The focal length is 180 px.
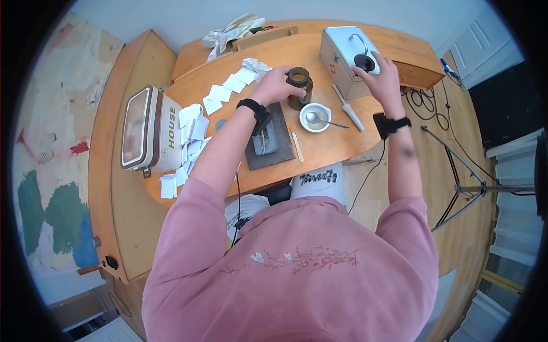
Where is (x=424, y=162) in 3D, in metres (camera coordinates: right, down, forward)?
(1.146, -0.105, 1.048)

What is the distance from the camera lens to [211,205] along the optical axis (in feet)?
0.971

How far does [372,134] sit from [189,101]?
0.708 meters

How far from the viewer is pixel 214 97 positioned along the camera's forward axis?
585 mm

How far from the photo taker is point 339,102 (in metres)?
0.548

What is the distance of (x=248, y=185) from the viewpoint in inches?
22.24

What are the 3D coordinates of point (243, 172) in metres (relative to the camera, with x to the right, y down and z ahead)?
(-0.123, -0.010, 0.563)

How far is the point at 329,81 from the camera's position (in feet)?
1.815

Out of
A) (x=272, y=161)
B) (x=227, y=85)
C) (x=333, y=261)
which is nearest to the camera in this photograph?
(x=333, y=261)

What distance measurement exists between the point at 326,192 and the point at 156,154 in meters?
0.595

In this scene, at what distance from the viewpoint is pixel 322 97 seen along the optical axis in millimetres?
558

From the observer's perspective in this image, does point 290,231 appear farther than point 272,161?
No

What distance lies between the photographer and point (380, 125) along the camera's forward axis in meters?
0.386

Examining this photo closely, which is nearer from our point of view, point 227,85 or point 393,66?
point 393,66

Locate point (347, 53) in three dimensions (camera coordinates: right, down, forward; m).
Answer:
(0.199, -0.367, 0.404)

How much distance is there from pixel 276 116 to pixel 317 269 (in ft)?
1.459

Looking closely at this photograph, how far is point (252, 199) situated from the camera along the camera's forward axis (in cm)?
69.8

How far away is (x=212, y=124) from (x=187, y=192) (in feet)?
1.266

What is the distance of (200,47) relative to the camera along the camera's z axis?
82.7 cm

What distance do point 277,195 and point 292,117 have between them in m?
0.351

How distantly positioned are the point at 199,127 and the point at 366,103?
60.1 cm

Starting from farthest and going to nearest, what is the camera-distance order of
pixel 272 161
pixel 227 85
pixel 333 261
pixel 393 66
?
pixel 227 85, pixel 272 161, pixel 393 66, pixel 333 261
